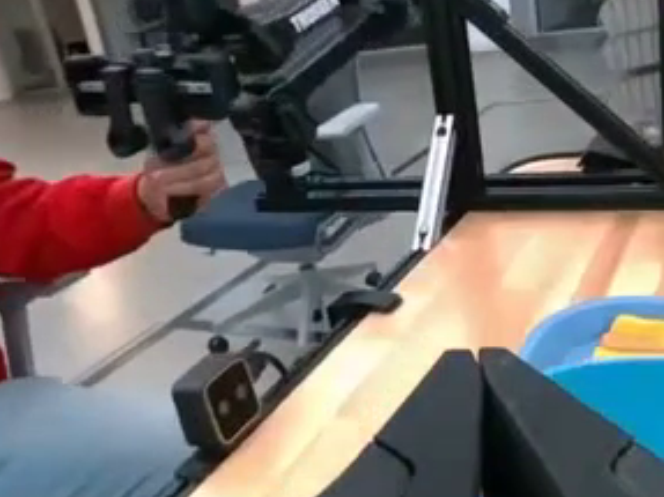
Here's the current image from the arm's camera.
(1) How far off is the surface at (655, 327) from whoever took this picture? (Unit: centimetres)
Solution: About 48.2 centimetres.
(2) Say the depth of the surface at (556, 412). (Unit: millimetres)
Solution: About 80 millimetres.
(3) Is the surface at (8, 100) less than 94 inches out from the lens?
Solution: no
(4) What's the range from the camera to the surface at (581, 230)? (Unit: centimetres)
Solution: 70.3 centimetres, roughly.
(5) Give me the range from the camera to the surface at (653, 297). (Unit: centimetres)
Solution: About 55.1 centimetres.
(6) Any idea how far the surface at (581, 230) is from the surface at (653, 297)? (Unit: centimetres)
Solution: approx 16.2 centimetres
